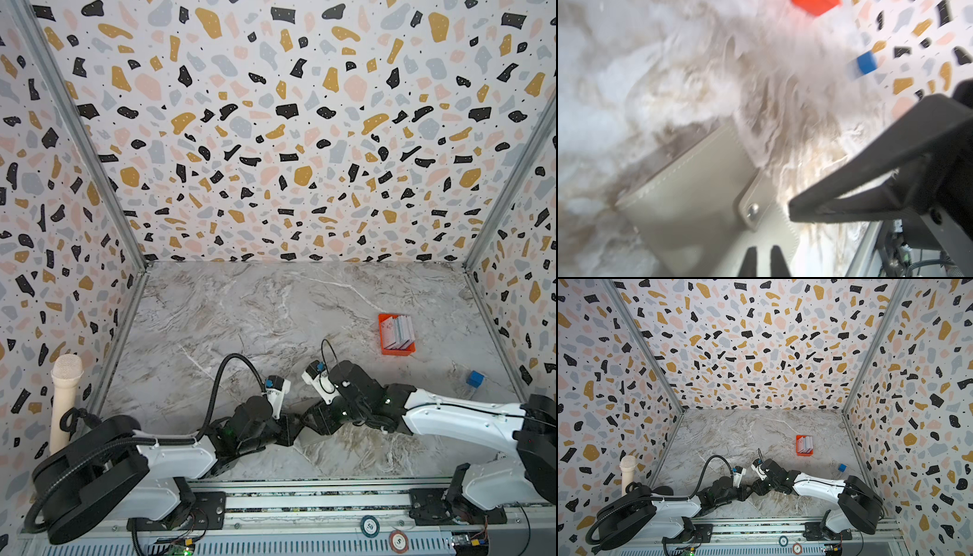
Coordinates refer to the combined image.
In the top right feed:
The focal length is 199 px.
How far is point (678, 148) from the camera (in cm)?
12.6
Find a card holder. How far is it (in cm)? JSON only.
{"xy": [692, 206], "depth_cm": 10.6}
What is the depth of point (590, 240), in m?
0.090
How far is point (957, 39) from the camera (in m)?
0.483
